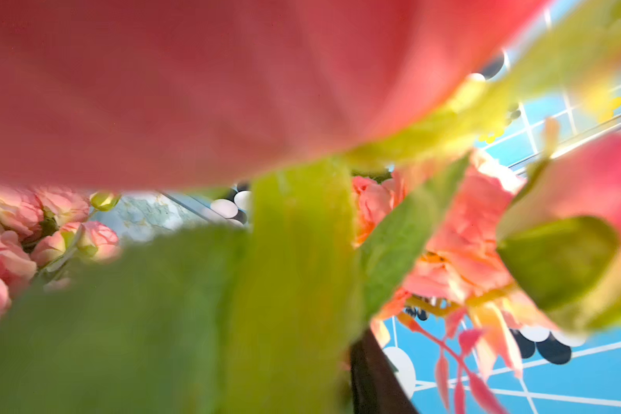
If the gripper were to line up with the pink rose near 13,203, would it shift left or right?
It's left for the pink rose near 13,203.
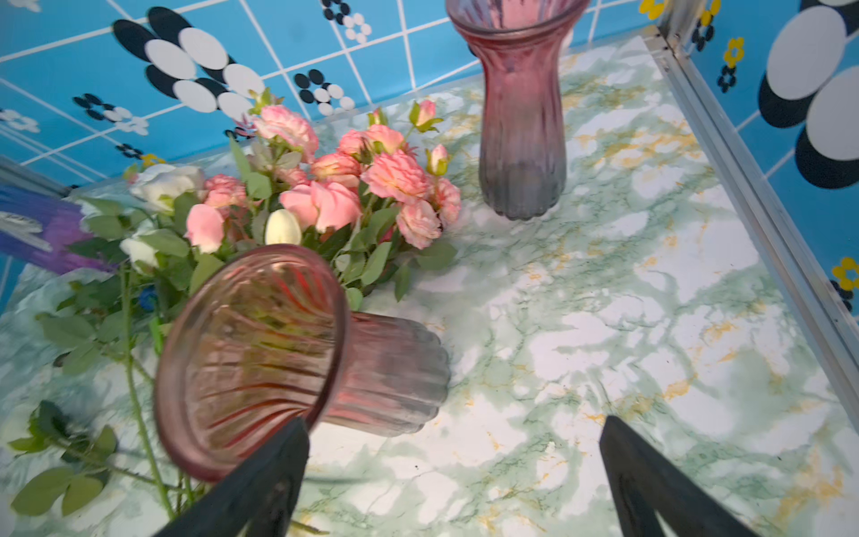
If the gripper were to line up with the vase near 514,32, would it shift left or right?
It's right for the vase near 514,32.
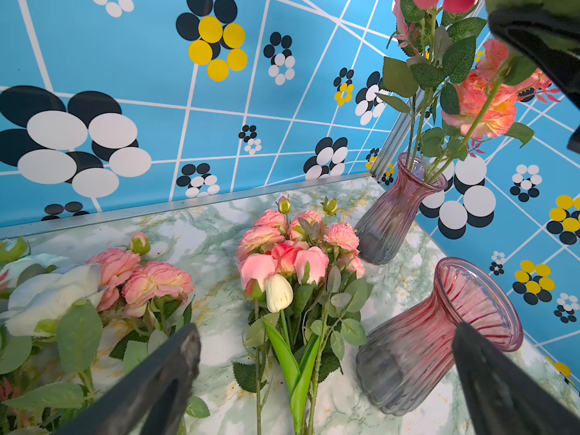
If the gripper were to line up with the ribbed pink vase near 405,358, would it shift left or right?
It's right for the ribbed pink vase near 405,358.
